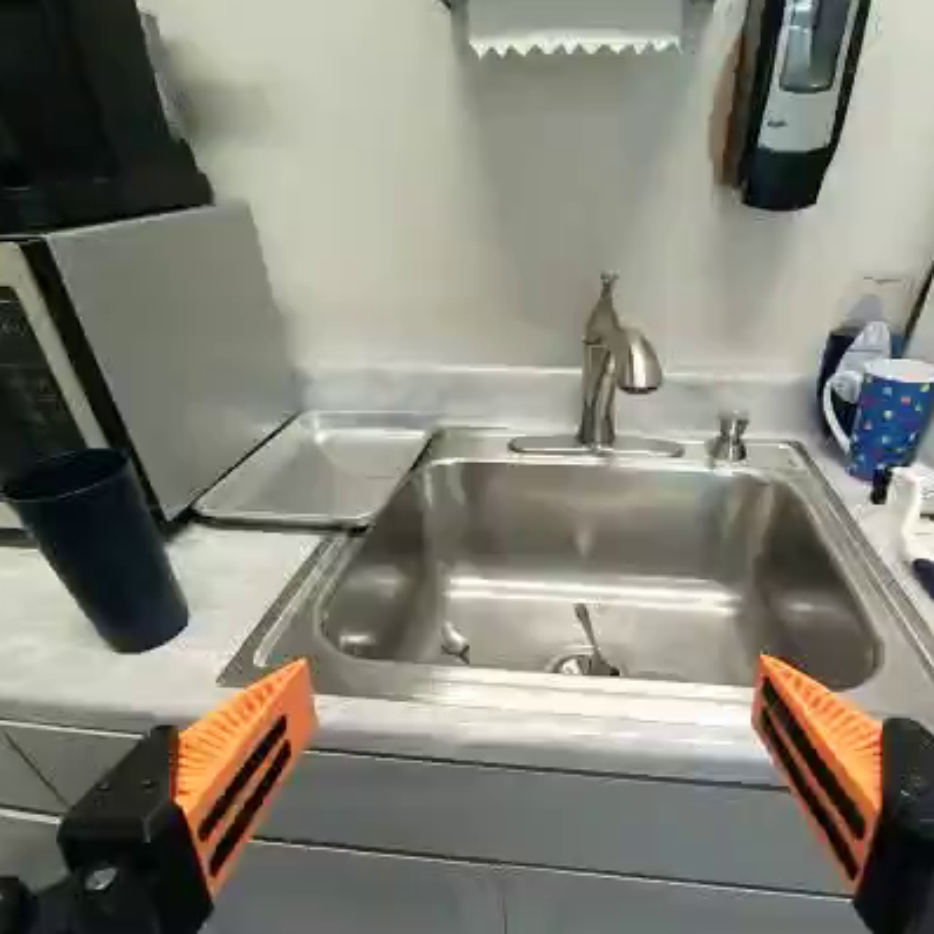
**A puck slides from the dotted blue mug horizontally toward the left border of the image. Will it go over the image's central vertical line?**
yes

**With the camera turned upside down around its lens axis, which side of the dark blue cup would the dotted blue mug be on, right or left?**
left

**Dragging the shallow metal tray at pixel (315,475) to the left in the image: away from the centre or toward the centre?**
away from the centre

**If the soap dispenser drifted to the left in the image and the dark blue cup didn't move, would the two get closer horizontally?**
yes

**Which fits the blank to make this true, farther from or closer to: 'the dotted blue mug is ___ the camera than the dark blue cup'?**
farther from

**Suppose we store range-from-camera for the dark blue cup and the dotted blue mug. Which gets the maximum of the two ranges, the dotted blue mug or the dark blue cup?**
the dotted blue mug

